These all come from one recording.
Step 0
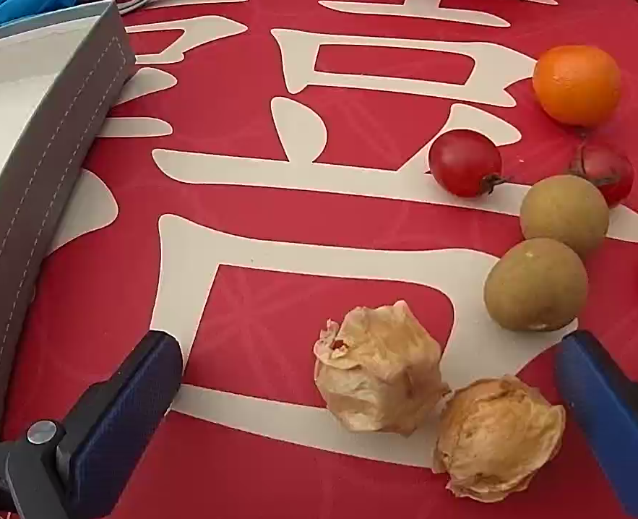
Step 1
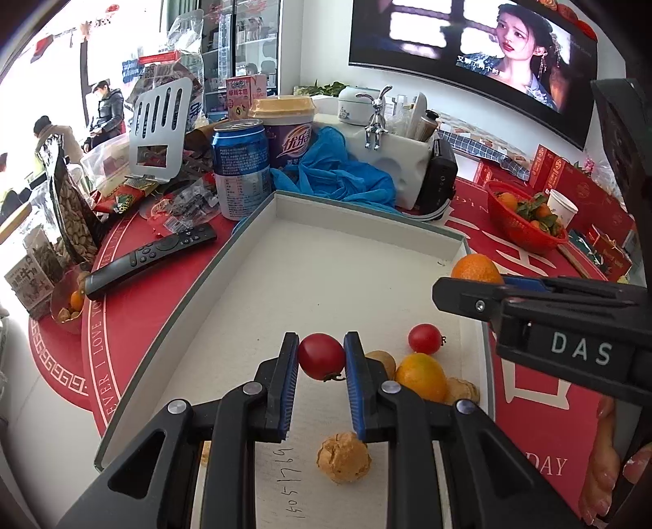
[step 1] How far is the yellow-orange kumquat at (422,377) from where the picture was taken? About 12.5 cm.
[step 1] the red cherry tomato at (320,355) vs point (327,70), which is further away Point (327,70), I'd say.
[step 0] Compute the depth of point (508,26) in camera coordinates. 18.8 cm, roughly.
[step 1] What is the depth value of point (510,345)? Looks like 5.6 cm.
